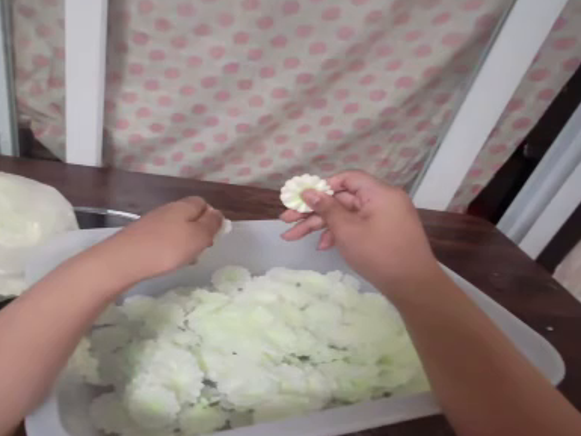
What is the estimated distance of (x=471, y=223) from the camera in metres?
0.89

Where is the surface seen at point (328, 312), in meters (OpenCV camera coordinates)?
(0.032, 0.112, 0.436)

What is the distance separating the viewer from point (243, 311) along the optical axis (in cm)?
40.2

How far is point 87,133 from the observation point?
727 mm

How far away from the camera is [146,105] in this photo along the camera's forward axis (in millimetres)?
777

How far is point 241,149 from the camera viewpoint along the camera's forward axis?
2.762 ft

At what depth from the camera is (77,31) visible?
0.62 m

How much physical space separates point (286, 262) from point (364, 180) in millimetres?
220

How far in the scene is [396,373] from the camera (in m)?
0.38

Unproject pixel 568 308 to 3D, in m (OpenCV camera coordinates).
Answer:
(0.313, 0.138, 0.603)

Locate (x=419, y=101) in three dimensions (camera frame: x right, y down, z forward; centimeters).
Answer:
(20.5, -25.4, 80.7)

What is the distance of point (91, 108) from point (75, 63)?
0.293 feet

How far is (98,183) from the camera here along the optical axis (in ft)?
2.60

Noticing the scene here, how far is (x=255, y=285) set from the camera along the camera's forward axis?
46.7cm

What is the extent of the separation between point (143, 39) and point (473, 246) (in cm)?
67.0
